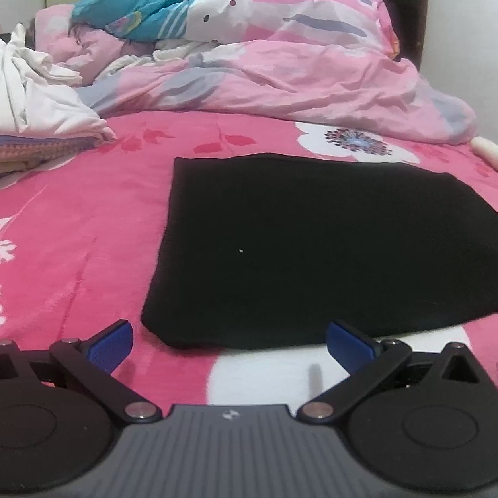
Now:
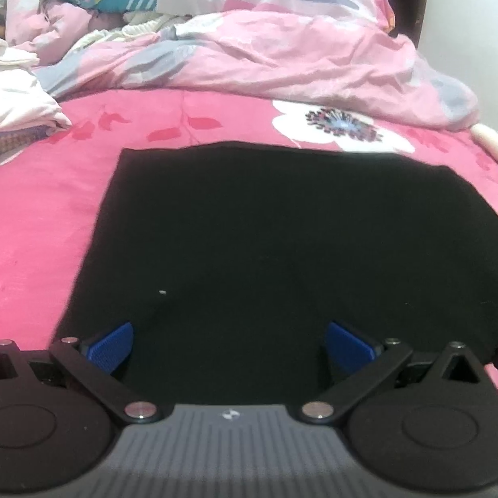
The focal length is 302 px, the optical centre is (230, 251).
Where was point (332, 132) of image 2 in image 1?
[349, 148]
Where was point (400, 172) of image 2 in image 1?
[408, 177]
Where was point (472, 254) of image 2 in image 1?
[473, 236]
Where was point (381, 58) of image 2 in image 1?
[387, 82]
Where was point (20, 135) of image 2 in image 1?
[70, 144]
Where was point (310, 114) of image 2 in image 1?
[329, 133]
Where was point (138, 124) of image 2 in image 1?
[182, 139]
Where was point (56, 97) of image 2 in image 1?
[99, 113]
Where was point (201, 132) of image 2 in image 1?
[239, 147]
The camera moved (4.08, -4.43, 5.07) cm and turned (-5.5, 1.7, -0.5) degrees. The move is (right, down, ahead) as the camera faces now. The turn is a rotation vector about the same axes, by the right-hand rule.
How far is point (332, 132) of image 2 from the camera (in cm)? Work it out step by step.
Same point in image 1: (349, 148)
Lens distortion: too large to triangulate
Depth by eye ~ 40.9 cm
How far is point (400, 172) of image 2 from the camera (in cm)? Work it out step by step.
Same point in image 1: (408, 177)
Lens distortion: too large to triangulate
Depth by eye ~ 31.9 cm
